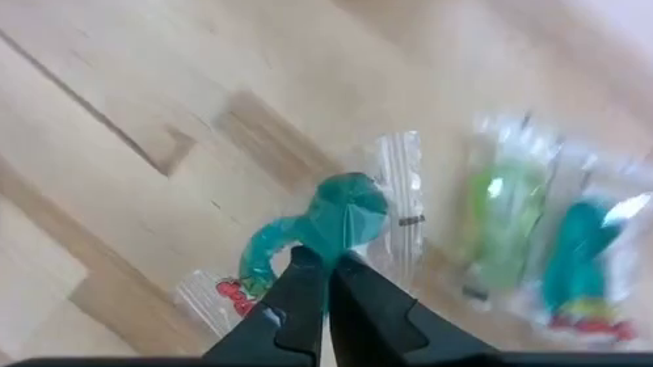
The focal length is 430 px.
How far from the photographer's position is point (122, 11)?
0.147m

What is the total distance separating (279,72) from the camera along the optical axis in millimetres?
151

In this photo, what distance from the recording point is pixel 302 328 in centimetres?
6.5

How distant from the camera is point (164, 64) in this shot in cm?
14.8

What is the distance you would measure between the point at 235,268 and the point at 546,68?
131 millimetres

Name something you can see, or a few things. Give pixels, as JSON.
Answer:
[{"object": "green wrapped sweet", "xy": [320, 227]}]

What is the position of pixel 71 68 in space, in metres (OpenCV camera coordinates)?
(-0.091, -0.041, 0.146)

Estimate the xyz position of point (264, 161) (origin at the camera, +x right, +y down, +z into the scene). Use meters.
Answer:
(-0.022, -0.008, 0.150)

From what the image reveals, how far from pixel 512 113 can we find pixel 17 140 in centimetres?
17.7

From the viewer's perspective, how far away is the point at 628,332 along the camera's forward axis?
0.155 meters

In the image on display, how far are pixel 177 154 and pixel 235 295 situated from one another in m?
0.054

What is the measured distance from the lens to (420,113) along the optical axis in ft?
0.508

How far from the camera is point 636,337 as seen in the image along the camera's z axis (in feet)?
0.520

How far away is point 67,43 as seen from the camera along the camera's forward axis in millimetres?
146

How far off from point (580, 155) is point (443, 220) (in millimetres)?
54
